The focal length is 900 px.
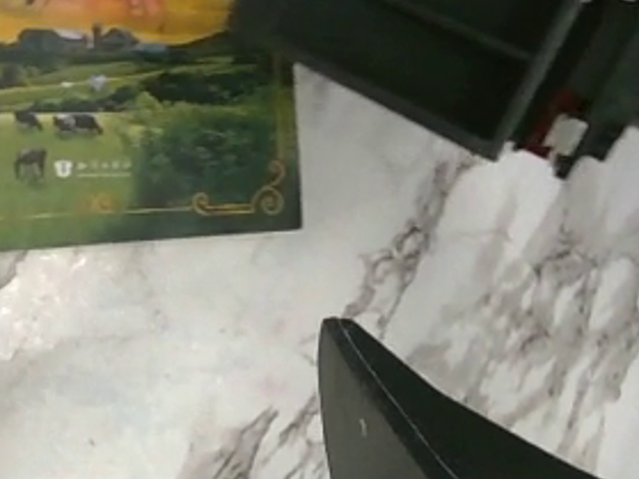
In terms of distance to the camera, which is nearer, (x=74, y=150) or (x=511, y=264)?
(x=74, y=150)

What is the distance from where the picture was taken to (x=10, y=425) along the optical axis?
0.818 ft

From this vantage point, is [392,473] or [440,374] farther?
[440,374]

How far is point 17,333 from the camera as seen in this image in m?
0.25

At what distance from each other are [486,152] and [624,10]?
4.8 cm

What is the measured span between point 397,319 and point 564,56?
0.470 ft

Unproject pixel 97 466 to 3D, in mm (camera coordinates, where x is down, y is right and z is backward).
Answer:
(69, -68, -269)

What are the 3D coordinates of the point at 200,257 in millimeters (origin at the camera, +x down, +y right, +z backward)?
(6, -39, -291)

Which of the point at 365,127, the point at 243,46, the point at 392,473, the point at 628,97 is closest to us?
the point at 392,473

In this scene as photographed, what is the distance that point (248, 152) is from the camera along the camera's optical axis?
0.948 feet

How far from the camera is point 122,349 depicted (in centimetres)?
27.3

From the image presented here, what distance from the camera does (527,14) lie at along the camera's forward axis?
0.721 ft

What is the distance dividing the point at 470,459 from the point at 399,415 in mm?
14

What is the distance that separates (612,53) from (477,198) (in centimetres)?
15.5

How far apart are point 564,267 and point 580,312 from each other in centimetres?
2.5

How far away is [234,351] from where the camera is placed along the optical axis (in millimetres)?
302

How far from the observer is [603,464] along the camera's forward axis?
1.465 feet

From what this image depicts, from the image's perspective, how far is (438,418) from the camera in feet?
0.34

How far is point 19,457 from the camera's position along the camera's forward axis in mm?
251

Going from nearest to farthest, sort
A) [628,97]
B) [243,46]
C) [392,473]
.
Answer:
[392,473] < [628,97] < [243,46]

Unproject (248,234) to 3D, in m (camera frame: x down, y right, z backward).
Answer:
(-0.002, -0.024, -0.304)

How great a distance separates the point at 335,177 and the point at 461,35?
4.54 inches

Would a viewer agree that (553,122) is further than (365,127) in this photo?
No
